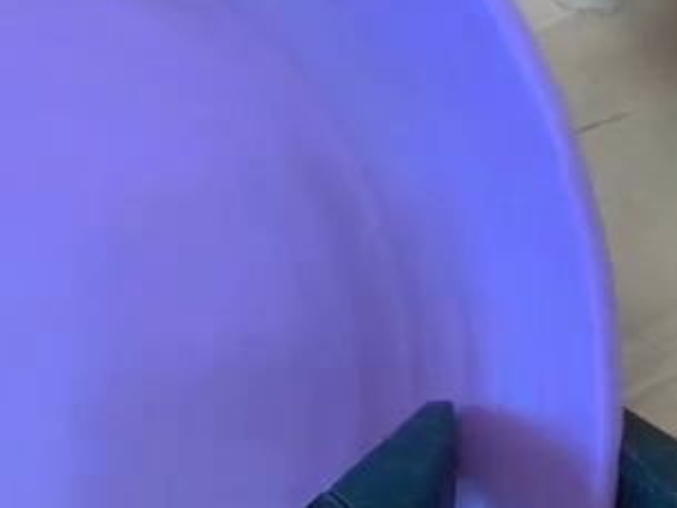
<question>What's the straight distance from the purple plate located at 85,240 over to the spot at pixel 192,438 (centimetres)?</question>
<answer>3.4 cm</answer>
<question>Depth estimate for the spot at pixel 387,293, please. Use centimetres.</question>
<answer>10.7 cm</answer>
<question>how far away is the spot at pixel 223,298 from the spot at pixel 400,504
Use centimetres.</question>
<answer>5.3 cm</answer>
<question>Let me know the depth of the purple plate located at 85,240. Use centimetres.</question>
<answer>11.8 cm</answer>
